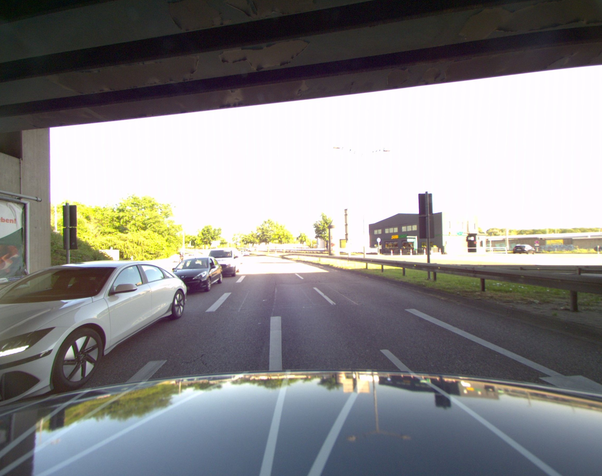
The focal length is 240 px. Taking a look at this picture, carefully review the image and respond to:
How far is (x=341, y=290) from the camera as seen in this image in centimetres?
929

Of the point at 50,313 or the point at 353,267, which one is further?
the point at 353,267

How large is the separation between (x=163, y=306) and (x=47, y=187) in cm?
749

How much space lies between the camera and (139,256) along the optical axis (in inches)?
1625

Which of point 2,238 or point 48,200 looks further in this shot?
point 48,200

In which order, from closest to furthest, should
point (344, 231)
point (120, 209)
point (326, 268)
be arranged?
1. point (326, 268)
2. point (344, 231)
3. point (120, 209)

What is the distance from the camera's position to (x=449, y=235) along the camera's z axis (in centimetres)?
4298

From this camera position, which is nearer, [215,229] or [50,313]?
[50,313]

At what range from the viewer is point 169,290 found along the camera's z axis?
5.25 meters

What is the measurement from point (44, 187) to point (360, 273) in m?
14.0

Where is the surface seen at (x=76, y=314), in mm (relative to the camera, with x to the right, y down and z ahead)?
(-2901, 987, 2882)

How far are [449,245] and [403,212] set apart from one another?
443 inches

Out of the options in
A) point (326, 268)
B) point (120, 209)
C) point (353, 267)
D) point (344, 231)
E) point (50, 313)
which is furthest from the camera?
point (120, 209)

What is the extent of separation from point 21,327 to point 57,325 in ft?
1.14

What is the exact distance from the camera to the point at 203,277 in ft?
29.9

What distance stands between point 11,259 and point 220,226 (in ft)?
167

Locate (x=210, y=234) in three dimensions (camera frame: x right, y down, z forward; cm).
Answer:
(-2054, -70, 5331)

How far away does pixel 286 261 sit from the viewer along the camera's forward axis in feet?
103

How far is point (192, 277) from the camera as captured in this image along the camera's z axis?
887cm

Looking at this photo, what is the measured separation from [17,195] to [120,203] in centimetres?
5412

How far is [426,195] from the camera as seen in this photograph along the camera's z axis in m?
9.84

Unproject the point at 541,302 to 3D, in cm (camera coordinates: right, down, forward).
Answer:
(587, 159, 610)

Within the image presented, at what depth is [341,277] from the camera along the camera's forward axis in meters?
13.5
